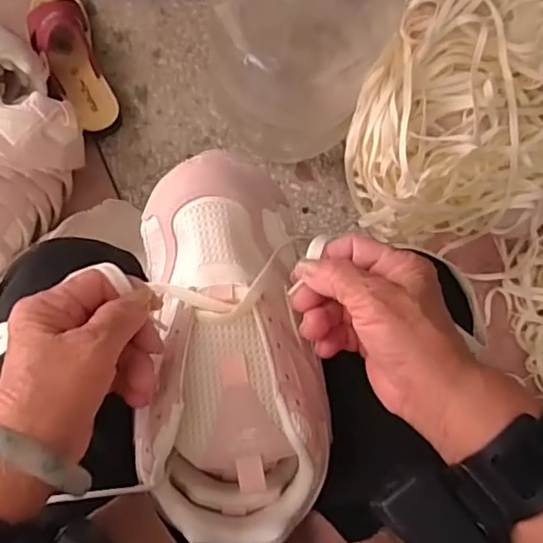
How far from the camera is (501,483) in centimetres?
26.7

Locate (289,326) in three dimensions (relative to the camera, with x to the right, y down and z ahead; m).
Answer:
(0.011, 0.034, 0.353)

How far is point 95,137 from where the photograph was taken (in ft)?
2.627

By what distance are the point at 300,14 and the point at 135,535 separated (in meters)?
0.443

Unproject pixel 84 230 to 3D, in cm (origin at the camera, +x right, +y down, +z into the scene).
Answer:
(-22.5, -4.9, 68.9)

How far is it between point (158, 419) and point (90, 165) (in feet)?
1.836

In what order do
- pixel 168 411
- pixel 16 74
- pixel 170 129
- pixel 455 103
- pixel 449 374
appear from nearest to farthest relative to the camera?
pixel 449 374 → pixel 168 411 → pixel 455 103 → pixel 16 74 → pixel 170 129

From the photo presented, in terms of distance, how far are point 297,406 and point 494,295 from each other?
0.572 meters

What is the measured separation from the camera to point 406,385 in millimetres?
295

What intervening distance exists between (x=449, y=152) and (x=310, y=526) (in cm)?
42.2

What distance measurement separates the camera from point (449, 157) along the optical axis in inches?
24.12

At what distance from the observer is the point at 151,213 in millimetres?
378

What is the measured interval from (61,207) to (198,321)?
499 millimetres

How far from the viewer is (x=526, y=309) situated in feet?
2.593

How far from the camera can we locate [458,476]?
0.279 m

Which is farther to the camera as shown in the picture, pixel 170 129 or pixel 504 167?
pixel 170 129

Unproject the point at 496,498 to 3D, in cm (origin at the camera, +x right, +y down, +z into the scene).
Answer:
(10.7, 10.8, 27.3)

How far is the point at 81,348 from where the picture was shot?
274 millimetres

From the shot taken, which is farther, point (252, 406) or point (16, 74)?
point (16, 74)

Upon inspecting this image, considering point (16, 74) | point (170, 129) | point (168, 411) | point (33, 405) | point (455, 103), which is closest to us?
point (33, 405)

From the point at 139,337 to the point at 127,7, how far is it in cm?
68.3

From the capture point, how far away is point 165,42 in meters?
0.840
